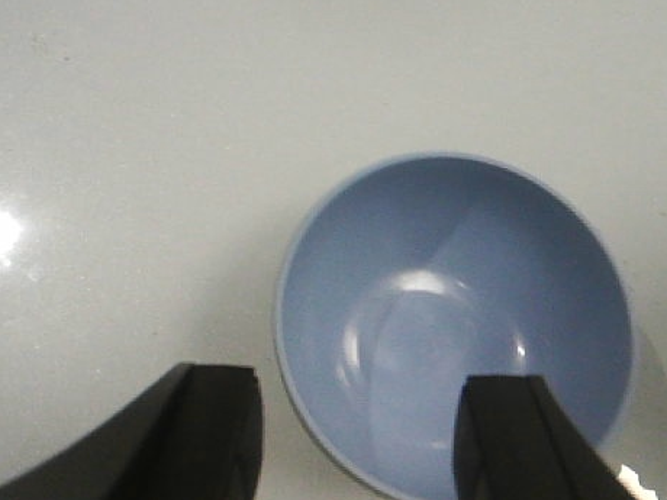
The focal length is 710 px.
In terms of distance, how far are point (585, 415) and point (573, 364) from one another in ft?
0.066

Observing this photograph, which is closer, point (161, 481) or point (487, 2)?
point (161, 481)

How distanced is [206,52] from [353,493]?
22.5cm

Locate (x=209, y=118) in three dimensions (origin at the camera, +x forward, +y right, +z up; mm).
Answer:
(354, -61, 65)

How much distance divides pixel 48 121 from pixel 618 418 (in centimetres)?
28.9

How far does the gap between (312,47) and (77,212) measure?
141 mm

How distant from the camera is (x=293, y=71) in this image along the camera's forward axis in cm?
36.2

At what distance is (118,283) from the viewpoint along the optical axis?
33.0 centimetres

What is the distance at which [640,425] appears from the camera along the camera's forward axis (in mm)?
310

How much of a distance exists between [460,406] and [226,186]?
0.252m

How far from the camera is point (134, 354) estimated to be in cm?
32.0

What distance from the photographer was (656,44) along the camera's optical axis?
0.366 meters

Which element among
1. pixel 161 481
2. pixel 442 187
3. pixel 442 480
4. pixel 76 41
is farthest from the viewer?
pixel 76 41

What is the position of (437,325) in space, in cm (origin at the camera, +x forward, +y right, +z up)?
(30.8, 4.5, -3.3)

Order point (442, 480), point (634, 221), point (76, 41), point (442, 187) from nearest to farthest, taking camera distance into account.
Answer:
point (442, 480)
point (442, 187)
point (634, 221)
point (76, 41)

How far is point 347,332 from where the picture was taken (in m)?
0.303

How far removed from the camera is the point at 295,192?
0.342m

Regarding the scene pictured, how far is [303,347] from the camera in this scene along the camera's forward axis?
0.921ft

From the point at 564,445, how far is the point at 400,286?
0.222 meters

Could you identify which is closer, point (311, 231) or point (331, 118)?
point (311, 231)

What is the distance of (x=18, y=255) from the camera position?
0.334 m

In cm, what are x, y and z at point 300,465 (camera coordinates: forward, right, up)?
(30.5, -1.4, -9.2)

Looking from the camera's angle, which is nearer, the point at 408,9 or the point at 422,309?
the point at 422,309
